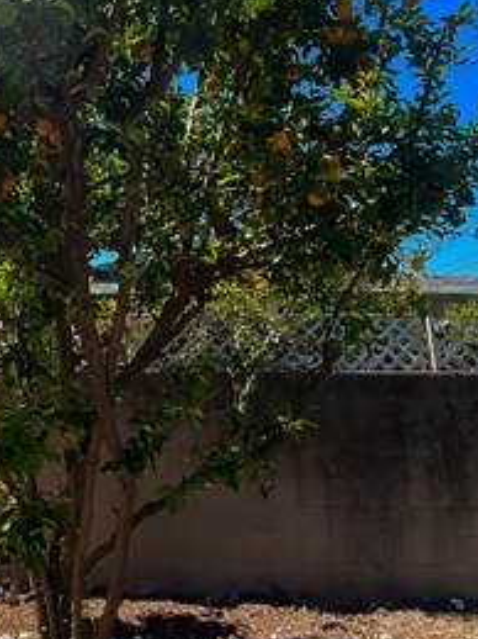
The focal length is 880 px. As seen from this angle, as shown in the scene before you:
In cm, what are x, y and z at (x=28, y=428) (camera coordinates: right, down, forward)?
(-73, 37, 306)

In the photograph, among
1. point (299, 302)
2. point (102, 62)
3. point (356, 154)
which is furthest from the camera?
point (299, 302)

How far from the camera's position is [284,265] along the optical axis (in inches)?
153

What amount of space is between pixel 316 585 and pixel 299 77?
3.29 meters

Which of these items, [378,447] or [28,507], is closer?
[28,507]

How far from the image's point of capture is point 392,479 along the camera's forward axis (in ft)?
19.0

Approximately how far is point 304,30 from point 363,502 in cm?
325

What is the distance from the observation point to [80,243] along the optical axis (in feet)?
10.8

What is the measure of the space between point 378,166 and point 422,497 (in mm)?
2932

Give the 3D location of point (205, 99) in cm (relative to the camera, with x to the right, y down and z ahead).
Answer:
(-14, -92, 364)

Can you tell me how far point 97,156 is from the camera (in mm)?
3603

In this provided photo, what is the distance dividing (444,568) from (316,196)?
10.9 ft

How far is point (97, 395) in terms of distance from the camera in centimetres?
337

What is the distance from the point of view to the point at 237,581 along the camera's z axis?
556cm

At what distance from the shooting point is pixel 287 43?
347cm

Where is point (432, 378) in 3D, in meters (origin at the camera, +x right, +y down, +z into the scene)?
(1.20, 0.35, 5.87)

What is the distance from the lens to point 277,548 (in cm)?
561

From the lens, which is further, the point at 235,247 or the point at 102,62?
the point at 235,247

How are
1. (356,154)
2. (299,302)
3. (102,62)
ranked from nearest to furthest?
(102,62)
(356,154)
(299,302)

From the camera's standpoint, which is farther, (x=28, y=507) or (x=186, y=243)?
(x=186, y=243)

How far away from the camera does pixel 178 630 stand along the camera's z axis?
488 cm

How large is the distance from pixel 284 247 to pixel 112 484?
2.37m

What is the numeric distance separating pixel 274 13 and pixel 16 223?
1.27 metres
